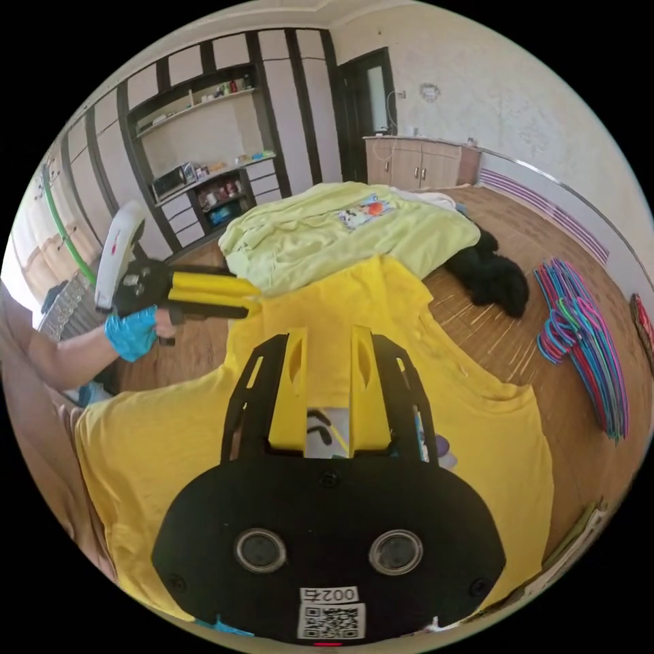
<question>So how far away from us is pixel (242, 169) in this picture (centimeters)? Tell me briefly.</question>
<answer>Pixel (242, 169) is at a depth of 214.8cm.</answer>
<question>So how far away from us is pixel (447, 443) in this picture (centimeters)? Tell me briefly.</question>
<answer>Pixel (447, 443) is at a depth of 20.6cm.</answer>
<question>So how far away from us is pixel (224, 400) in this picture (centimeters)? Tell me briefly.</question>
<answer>Pixel (224, 400) is at a depth of 29.2cm.</answer>
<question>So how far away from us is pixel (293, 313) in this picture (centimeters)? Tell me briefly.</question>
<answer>Pixel (293, 313) is at a depth of 32.7cm.</answer>
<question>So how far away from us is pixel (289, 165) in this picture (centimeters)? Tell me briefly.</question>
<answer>Pixel (289, 165) is at a depth of 239.3cm.</answer>
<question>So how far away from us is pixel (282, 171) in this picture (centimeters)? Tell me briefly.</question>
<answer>Pixel (282, 171) is at a depth of 242.6cm.</answer>
